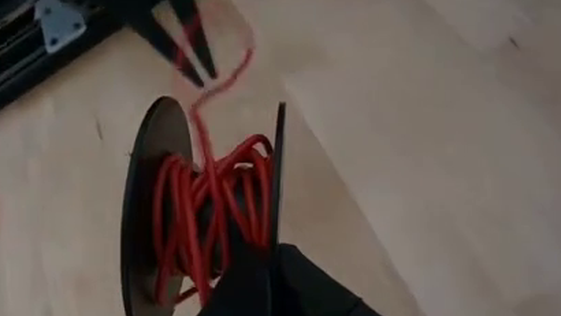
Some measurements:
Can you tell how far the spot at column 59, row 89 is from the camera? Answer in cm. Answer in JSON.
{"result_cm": 46.2}
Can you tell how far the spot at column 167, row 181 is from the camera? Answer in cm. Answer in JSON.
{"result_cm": 11.6}
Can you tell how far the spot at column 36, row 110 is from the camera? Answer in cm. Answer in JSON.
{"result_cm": 46.0}
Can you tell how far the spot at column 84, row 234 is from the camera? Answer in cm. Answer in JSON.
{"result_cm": 37.0}
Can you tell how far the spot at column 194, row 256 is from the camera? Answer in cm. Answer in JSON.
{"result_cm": 10.6}
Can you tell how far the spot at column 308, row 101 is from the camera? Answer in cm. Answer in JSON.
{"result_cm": 36.1}
